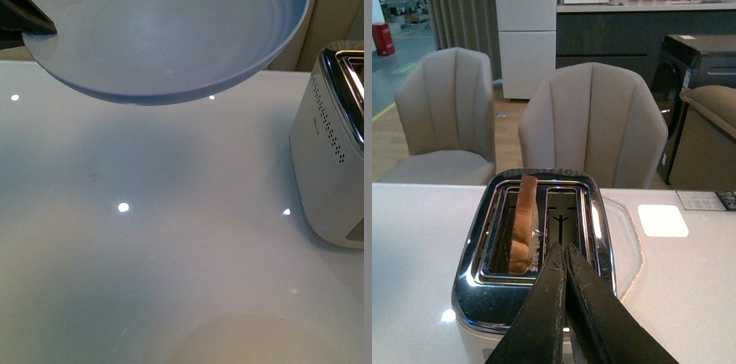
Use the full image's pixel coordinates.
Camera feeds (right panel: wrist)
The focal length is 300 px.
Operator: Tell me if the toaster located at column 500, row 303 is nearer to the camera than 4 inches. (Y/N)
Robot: N
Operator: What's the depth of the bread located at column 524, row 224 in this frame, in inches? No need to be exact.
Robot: 12
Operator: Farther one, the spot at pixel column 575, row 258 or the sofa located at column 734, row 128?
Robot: sofa located at column 734, row 128
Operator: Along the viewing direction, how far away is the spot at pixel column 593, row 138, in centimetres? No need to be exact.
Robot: 110
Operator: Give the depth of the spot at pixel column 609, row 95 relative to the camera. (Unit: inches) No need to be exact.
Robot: 41
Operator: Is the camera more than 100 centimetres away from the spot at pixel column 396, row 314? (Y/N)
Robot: N
